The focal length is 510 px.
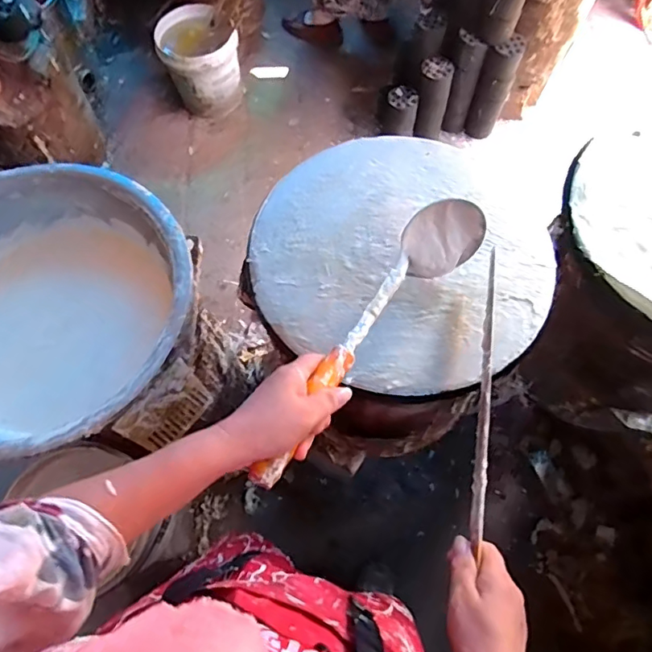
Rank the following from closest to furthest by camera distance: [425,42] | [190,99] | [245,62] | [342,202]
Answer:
[342,202] → [425,42] → [190,99] → [245,62]

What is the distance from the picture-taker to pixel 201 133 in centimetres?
183.6

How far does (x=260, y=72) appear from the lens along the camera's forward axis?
1.935m

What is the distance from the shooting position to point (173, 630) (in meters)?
0.213

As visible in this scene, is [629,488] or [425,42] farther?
[425,42]

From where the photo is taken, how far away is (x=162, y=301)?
90.5cm

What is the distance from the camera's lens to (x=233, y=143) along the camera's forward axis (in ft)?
5.885

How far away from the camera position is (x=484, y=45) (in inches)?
59.28

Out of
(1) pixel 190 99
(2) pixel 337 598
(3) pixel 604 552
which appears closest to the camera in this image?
(2) pixel 337 598

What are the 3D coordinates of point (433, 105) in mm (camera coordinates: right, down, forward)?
(356, -728, 1674)

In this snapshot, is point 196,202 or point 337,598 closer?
point 337,598

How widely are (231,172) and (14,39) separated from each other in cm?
68.7

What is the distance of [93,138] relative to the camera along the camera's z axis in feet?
5.510

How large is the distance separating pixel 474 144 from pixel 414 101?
300mm

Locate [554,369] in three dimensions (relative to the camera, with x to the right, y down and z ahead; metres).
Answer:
(0.384, 0.072, 0.850)

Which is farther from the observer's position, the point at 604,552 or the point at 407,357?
the point at 604,552

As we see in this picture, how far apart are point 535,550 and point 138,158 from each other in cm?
175.4

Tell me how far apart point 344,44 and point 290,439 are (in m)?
2.026

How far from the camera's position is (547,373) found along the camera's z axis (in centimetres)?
87.7

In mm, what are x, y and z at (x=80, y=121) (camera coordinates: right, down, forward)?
(-781, -651, 1606)

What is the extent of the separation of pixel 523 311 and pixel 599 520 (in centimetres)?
93.0

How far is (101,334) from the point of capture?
894mm

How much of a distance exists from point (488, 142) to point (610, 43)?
2.842ft
